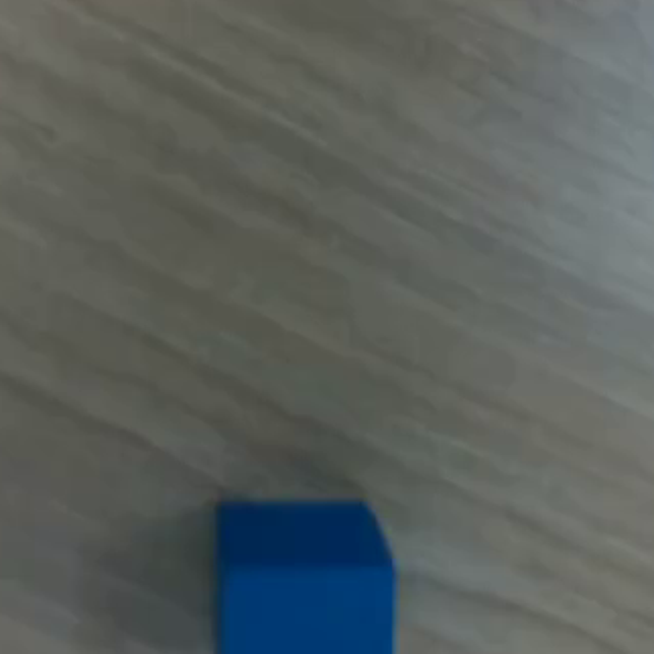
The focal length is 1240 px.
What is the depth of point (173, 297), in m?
0.20
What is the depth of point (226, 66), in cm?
19.0
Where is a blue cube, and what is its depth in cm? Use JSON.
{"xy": [303, 567], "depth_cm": 18.0}
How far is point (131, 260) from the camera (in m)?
0.20
